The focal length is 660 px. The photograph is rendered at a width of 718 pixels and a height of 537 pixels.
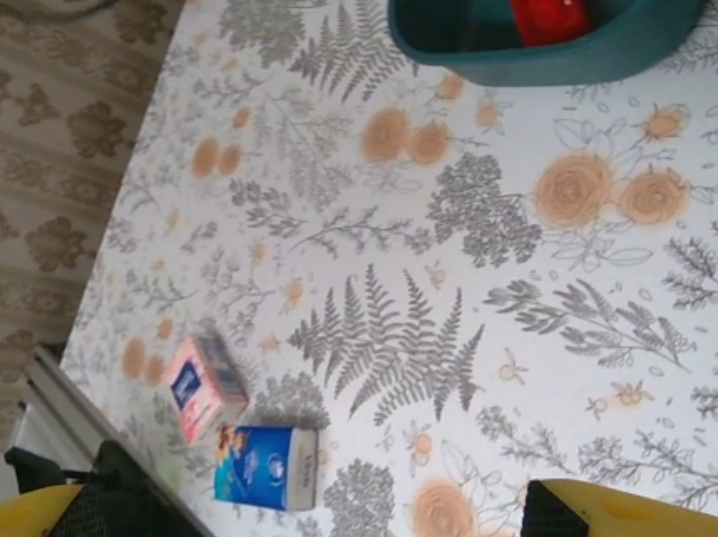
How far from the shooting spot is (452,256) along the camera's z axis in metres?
0.402

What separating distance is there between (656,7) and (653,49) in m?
0.037

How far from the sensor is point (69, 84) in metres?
0.700

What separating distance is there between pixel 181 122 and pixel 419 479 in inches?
16.98

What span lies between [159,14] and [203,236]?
0.335 meters

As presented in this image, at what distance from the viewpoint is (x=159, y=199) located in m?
0.640

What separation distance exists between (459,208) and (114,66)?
51.0 cm

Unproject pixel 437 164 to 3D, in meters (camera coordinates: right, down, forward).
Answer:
(0.050, -0.066, 0.423)

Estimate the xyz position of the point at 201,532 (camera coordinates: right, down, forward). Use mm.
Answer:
(-121, 204, 495)

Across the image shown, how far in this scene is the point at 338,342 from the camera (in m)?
0.446

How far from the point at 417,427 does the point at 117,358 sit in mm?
362

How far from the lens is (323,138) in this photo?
0.499m

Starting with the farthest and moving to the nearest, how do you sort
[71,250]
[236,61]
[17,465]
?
[71,250]
[236,61]
[17,465]

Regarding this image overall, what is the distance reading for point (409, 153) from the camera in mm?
441

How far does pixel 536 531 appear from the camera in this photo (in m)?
0.092

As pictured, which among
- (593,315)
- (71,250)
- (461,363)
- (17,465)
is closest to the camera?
(593,315)

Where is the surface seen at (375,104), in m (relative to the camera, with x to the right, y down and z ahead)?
(0.011, -0.118, 0.472)

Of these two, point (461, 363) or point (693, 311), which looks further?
point (461, 363)

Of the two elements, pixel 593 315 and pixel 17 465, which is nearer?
pixel 593 315

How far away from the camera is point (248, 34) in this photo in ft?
1.966

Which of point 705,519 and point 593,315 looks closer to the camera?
point 705,519

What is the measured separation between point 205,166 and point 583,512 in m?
0.560

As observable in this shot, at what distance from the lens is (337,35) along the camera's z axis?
20.32 inches
